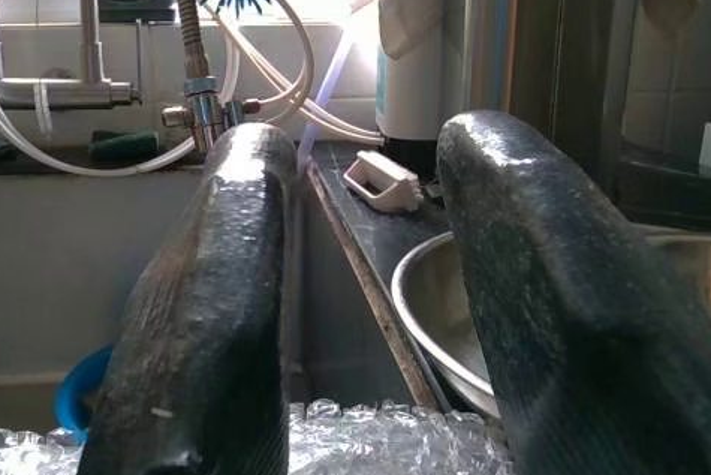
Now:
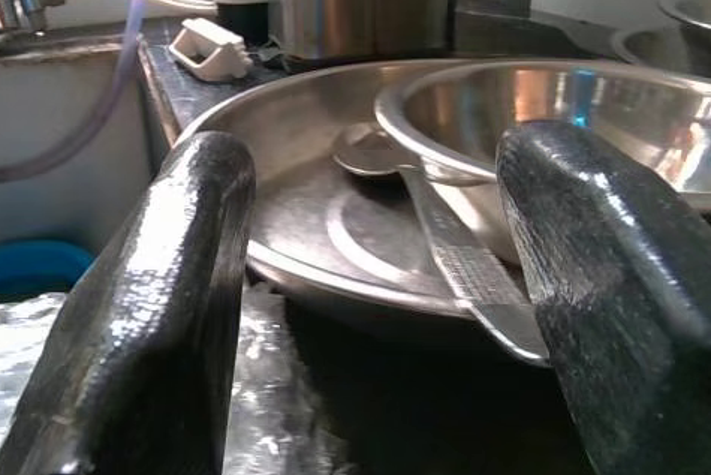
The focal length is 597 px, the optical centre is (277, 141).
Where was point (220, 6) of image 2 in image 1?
[389, 140]
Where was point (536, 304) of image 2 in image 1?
on the gripper
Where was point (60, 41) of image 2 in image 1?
hidden
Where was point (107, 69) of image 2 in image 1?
hidden
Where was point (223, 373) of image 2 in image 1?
on the gripper
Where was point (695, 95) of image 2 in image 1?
out of view
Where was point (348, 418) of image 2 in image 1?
out of view
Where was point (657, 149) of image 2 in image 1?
out of view
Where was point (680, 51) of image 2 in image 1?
out of view
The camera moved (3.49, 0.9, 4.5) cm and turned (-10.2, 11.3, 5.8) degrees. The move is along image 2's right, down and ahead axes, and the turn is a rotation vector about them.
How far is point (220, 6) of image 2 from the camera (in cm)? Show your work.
Match in image 1: (389, 140)
Lens distortion: small
Without the rotation = (389, 140) rotated by (10.2, -11.3, -5.8) degrees = (265, 28)
Shift in x = 265 − 220 = 45 px
Pixels from centre = 265 − 277 = -12 px
Depth = (focal length × move right − pixels from centre × move ahead) / shift = (597 × 3.49 − (-12) × 4.5) / 45 = (2083.53 − (-54)) / 45 = 2137.53 / 45 = 47.5 cm
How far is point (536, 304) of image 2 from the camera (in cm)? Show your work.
Match in image 1: it moves with the camera, so can't triangulate
Depth by eye ≈ 8.9 cm
